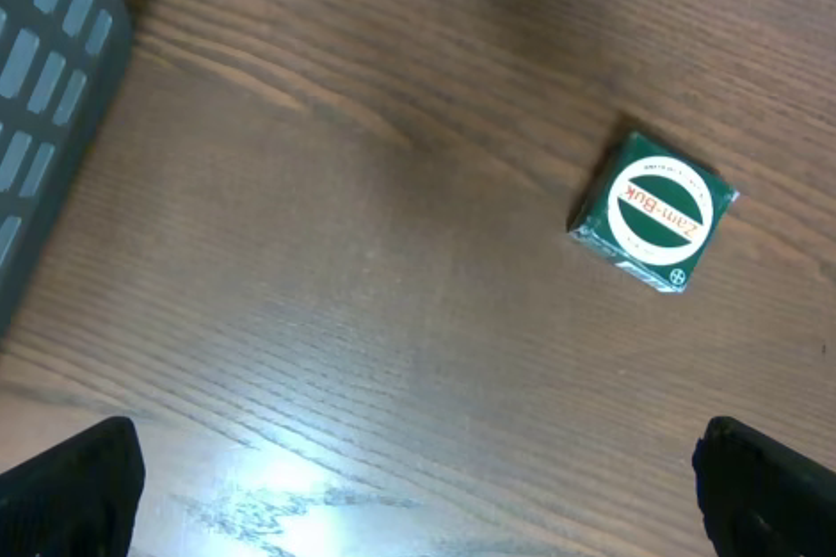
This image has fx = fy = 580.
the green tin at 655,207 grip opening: 0.064m
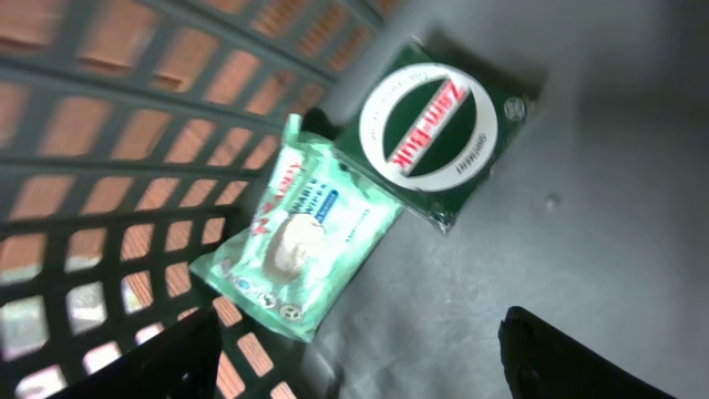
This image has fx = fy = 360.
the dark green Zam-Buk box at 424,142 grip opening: 0.060m
